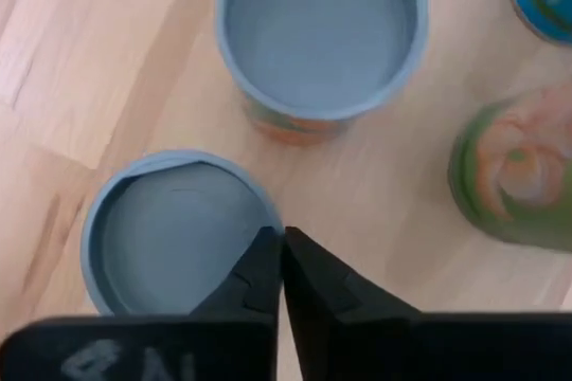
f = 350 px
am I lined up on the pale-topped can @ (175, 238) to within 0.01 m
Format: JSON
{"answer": false}

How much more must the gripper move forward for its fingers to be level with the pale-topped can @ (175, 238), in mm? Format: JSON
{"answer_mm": 5}

